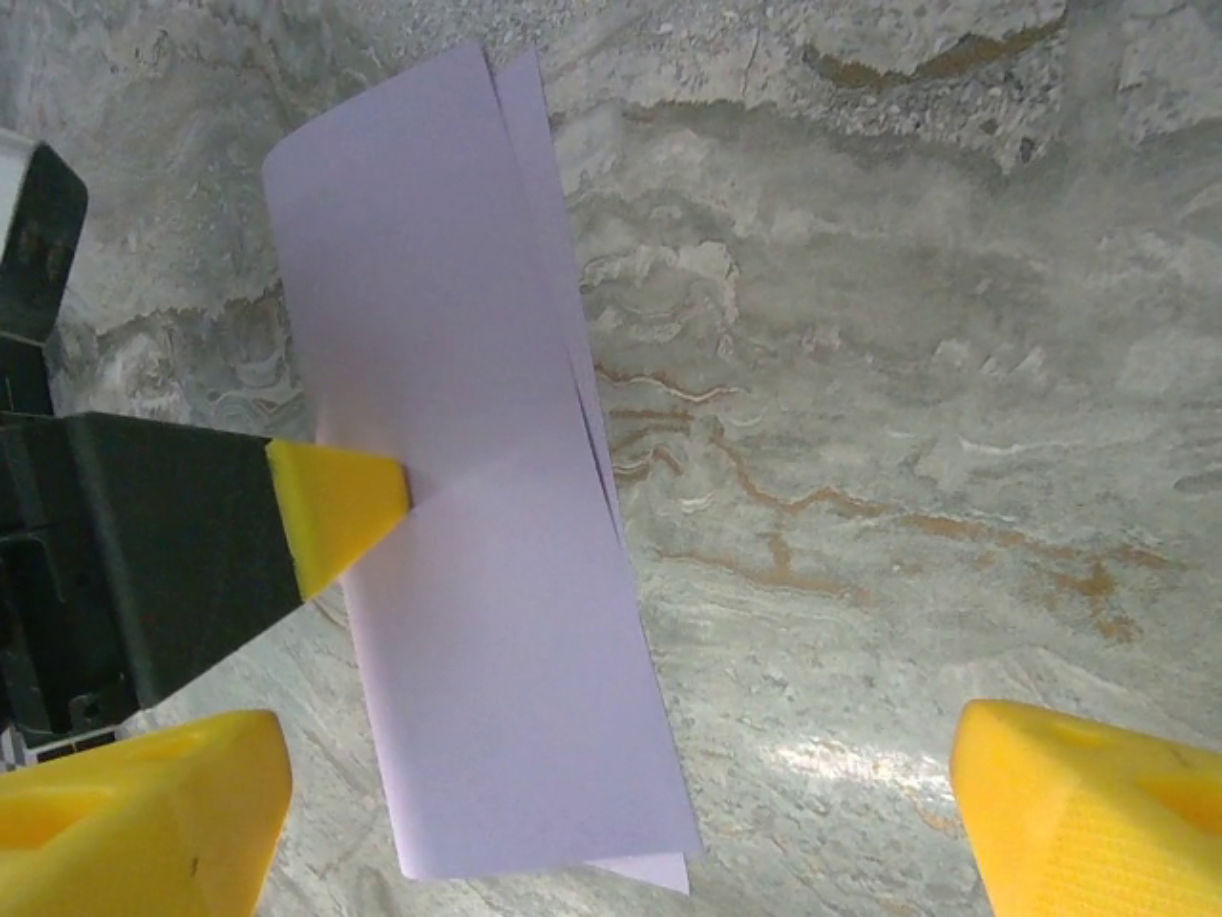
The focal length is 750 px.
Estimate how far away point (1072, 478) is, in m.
0.108
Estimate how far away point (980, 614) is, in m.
0.119
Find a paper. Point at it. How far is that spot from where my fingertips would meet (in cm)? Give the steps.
Where the fingertips would meet: at (621, 741), depth ~ 9.3 cm
Paper: at (527, 755), depth ~ 18.9 cm
Ahead = object depth - fingertip depth = 18.9 - 9.3 = 9.6 cm
Right of the fingertips ~ -2.3 cm
Down from the fingertips ~ 4.0 cm
Straight-line distance = sqrt(ahead**2 + right**2 + down**2) = sqrt(9.6**2 + (-2.3)**2 + 4.0**2) = 10.7 cm
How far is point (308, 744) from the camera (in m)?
0.291
